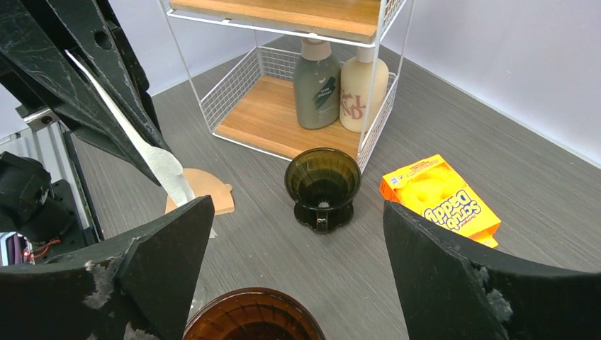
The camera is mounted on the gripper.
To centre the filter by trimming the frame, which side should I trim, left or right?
Right
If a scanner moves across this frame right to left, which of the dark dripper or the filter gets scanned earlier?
The dark dripper
